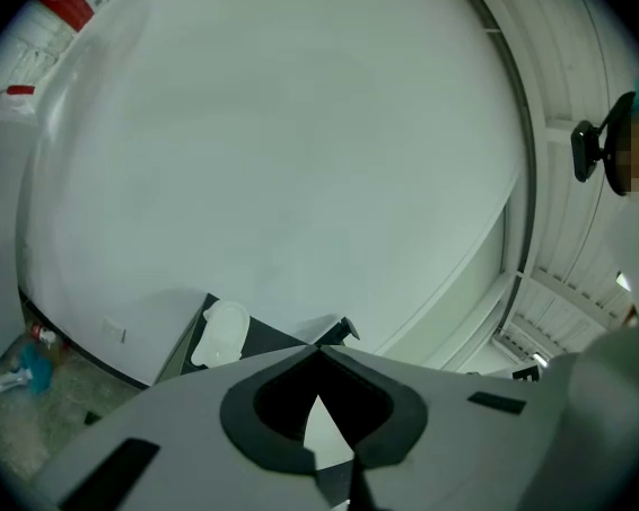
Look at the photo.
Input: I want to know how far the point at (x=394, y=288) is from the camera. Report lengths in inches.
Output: It's 23.8 in away.
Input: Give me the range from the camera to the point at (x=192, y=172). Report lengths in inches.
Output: 10.8 in.
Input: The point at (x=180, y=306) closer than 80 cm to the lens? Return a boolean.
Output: true
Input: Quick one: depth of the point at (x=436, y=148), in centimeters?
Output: I'd estimate 44.1 cm.
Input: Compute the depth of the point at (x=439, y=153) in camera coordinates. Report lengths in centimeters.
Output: Maybe 45.3 cm.
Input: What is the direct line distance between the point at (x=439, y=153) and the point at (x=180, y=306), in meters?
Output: I get 0.900 m.
